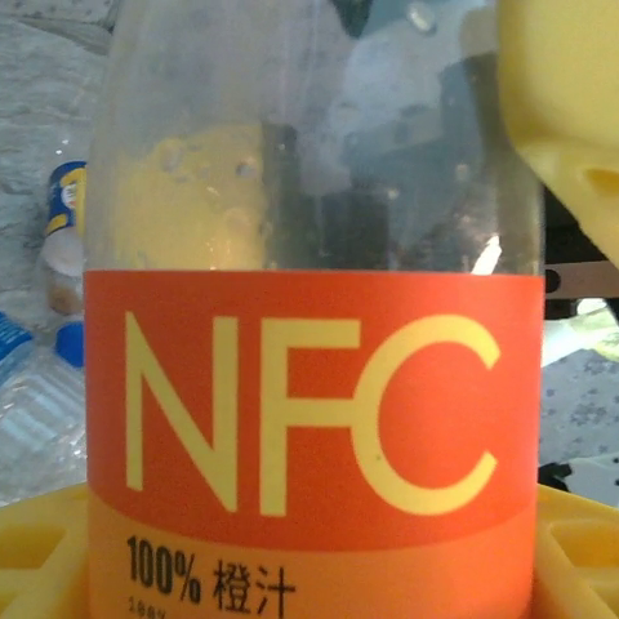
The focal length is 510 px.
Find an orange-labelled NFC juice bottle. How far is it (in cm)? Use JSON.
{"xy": [314, 284], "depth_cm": 4.7}
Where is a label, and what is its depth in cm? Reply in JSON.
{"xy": [314, 441], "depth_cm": 4.8}
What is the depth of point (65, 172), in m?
0.402
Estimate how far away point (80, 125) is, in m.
0.533
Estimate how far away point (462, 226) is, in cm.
5.2
